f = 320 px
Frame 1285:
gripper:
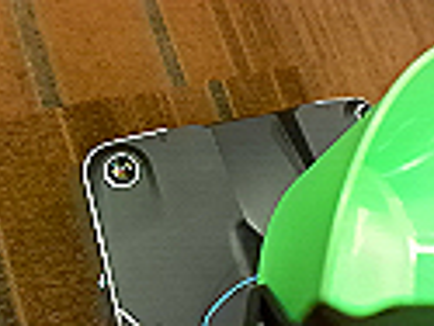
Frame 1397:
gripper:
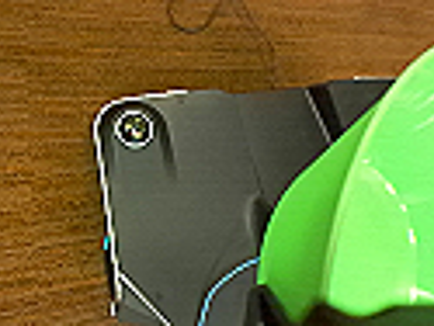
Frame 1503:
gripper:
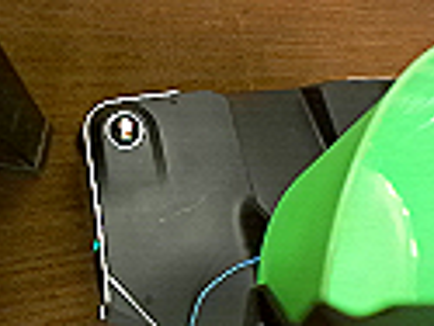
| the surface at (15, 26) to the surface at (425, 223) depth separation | 574 mm. |
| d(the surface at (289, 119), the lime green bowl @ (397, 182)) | 433 mm. |
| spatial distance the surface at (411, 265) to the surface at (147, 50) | 799 mm. |
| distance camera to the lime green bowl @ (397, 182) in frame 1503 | 187 mm. |
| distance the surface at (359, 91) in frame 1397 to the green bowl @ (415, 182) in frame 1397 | 503 mm. |
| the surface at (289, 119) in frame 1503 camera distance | 608 mm. |
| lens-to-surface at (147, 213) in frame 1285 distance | 473 mm. |
